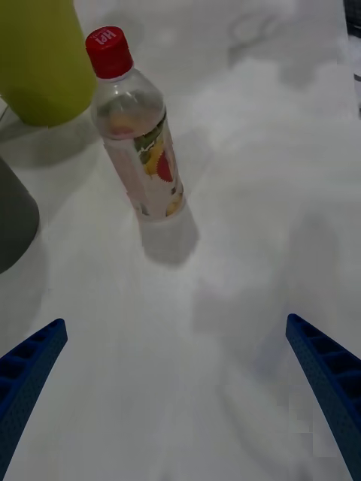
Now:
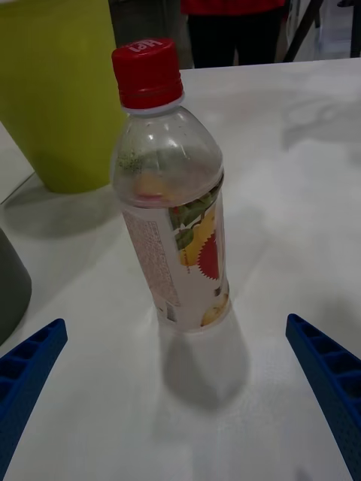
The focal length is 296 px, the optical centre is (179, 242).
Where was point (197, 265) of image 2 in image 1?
[156, 174]
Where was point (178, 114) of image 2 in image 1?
[132, 76]
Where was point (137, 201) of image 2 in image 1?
[113, 136]
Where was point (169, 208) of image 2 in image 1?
[133, 138]
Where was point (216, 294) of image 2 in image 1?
[172, 193]
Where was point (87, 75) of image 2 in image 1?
[46, 14]
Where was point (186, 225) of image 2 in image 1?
[144, 148]
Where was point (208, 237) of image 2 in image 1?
[160, 155]
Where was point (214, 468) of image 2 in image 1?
[178, 290]
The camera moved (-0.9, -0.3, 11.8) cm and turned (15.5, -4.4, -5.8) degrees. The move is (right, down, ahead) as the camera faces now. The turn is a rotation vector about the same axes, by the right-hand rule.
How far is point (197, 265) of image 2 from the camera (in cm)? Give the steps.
Same point in image 1: (156, 174)
Lens distortion: small
With the camera's turn undone = (156, 174) rotated by (-15.5, 4.4, 5.8) degrees = (182, 254)
Parallax in x = 182 − 197 = -15 px
Pixels from centre = 182 − 179 = 3 px
Depth = (focal length × move right − pixels from centre × move ahead) ÷ parallax = (296 × (-0.9) − 3 × 11.8) ÷ (-15) = (-266.4 − 35.4) ÷ (-15) = -301.8 ÷ (-15) = 20.1 cm
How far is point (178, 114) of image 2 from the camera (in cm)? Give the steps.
Same point in image 1: (132, 76)
Lens distortion: small
With the camera's turn undone = (132, 76) rotated by (-15.5, 4.4, 5.8) degrees = (170, 168)
Parallax in y = 168 − 114 = 54 px
Pixels from centre = 168 − 242 = -74 px
Depth = (focal length × move down − pixels from centre × move ahead) ÷ parallax = (296 × (-0.3) − (-74) × 11.8) ÷ 54 = (-88.8 − (-873.2)) ÷ 54 = 784.4 ÷ 54 = 14.5 cm
